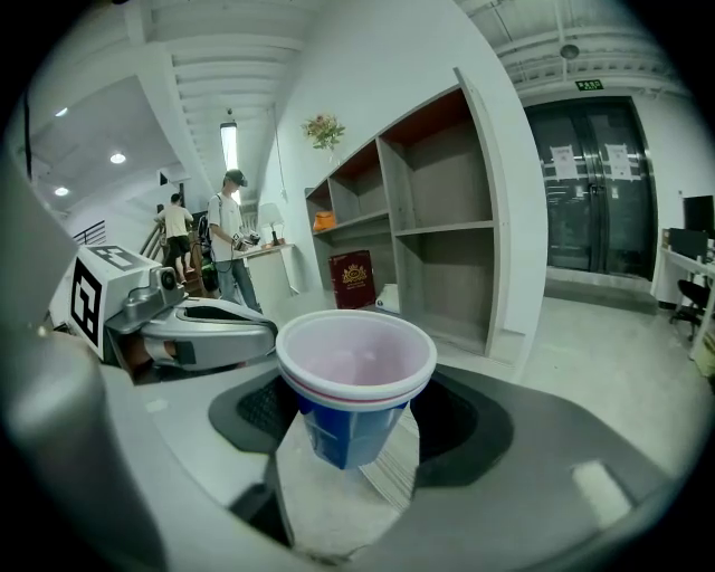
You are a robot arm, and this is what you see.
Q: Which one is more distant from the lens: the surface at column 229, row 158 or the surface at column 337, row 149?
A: The surface at column 229, row 158
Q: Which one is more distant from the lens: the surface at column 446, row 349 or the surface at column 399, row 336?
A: The surface at column 446, row 349
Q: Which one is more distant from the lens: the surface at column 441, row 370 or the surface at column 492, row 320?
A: The surface at column 492, row 320
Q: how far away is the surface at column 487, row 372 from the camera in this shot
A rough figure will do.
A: 10 in
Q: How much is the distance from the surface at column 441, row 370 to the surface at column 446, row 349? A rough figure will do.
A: 14 in
